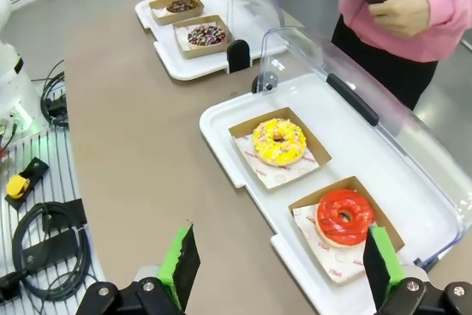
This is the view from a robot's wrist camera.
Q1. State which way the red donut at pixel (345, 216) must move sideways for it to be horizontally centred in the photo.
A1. Left

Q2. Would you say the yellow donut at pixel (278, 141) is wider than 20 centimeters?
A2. No

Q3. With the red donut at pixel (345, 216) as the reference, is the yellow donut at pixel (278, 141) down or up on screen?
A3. Up

